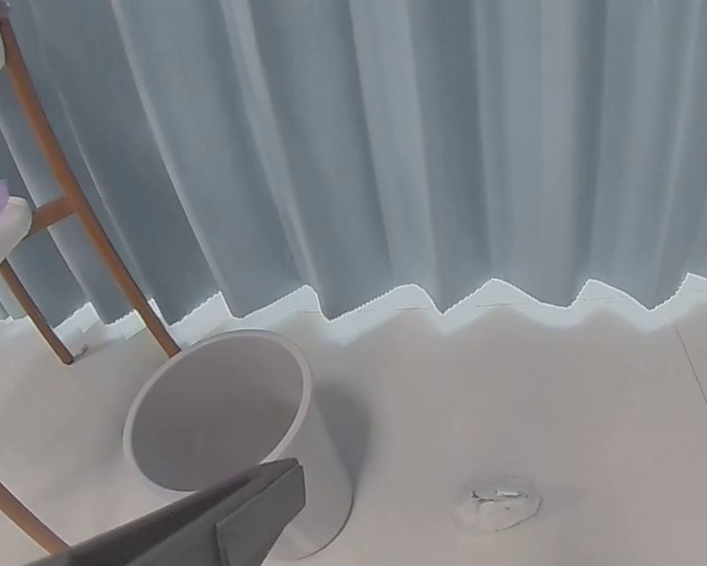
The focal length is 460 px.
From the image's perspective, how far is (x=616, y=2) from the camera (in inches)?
18.12

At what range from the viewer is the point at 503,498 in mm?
503

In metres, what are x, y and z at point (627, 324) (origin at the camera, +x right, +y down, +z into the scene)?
(0.473, 0.082, 0.716)

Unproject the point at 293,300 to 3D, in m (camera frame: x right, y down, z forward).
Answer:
(-0.125, 0.036, 0.999)

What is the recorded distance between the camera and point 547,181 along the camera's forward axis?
62.6 cm

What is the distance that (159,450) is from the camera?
55.8 centimetres

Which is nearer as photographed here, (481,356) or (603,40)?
(603,40)

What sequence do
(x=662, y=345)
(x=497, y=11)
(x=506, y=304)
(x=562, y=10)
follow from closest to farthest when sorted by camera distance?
(x=562, y=10), (x=497, y=11), (x=662, y=345), (x=506, y=304)

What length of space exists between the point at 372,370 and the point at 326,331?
152 mm

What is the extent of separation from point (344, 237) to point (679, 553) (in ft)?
2.273

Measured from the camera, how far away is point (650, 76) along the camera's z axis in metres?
0.494

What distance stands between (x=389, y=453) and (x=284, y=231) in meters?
0.456

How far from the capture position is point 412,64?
1.859ft

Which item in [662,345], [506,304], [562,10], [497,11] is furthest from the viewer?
[506,304]

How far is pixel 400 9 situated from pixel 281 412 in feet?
1.831

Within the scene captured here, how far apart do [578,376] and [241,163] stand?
672mm

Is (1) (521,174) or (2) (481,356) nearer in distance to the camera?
(1) (521,174)

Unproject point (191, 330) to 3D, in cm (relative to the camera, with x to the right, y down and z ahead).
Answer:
(-34.9, 10.2, 102.7)

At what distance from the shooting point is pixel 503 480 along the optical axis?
0.584 metres

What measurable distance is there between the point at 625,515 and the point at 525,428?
0.637 feet

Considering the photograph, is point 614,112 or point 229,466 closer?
point 614,112

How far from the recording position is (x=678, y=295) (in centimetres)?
71.9

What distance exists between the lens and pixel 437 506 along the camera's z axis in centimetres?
59.8
